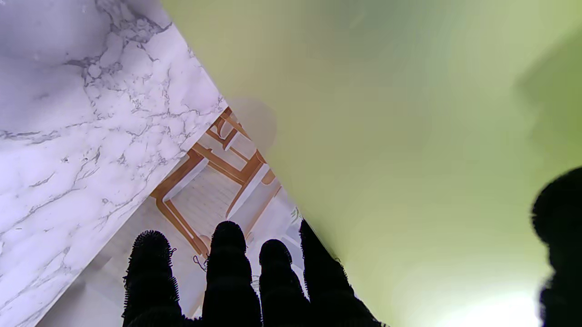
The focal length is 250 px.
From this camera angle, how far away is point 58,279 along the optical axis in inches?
12.11

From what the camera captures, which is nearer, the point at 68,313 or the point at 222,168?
the point at 68,313

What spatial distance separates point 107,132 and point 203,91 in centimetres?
14.0

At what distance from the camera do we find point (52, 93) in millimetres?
147

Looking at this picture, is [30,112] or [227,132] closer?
[30,112]

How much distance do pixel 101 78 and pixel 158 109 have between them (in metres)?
0.09

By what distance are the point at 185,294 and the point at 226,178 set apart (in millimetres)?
240

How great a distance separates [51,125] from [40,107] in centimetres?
1.8

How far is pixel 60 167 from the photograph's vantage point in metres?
0.19

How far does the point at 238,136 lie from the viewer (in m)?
0.59

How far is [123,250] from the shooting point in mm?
447

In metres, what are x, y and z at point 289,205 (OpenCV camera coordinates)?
(0.010, 0.093, 0.584)

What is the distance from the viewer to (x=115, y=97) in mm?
195

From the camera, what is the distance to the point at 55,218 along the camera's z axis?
22.5cm

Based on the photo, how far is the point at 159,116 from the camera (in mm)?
271

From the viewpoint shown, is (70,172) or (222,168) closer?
(70,172)

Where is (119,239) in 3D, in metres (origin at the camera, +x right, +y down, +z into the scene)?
(-0.300, 0.133, 0.449)

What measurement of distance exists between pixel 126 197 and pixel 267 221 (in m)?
0.30

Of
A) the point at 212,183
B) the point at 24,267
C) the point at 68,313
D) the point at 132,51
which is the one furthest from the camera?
the point at 212,183

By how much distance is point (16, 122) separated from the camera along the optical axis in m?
0.14

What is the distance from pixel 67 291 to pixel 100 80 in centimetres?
38.5

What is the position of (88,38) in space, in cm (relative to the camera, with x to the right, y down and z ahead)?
(-11.6, -7.6, 14.5)

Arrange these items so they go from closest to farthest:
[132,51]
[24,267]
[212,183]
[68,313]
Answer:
[132,51] → [24,267] → [68,313] → [212,183]
